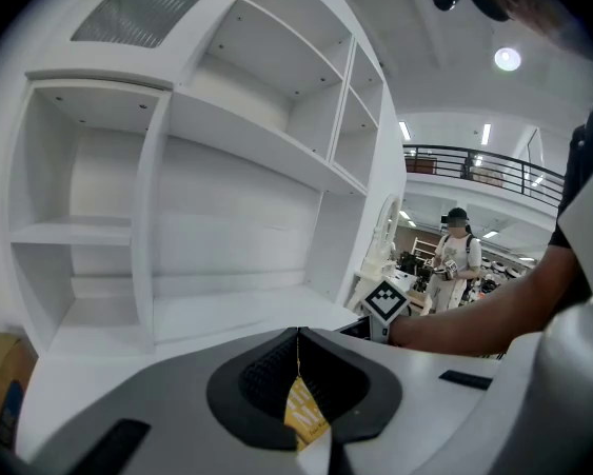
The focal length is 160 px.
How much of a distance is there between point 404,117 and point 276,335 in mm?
6141

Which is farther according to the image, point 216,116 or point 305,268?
point 305,268

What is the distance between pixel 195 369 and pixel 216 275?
1.834 ft

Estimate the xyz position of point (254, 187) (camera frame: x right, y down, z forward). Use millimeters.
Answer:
(-157, -187, 578)

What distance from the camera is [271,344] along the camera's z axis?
0.241 feet

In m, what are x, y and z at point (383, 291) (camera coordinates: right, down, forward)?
(0.150, 0.090, 0.242)

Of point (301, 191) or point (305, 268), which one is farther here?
point (305, 268)

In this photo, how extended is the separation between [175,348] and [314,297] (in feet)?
1.947

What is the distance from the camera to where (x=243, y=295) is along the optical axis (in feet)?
1.921

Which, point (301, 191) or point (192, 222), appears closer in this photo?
point (192, 222)

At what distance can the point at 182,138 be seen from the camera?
374mm

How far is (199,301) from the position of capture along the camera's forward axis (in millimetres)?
461

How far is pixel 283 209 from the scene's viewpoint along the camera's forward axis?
27.14 inches

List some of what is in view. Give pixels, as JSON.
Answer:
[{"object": "person", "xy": [453, 255]}]

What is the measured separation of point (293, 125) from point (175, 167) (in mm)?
442

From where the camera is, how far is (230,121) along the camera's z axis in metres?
0.281

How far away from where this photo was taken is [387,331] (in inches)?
8.19

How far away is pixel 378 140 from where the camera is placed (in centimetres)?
62.2
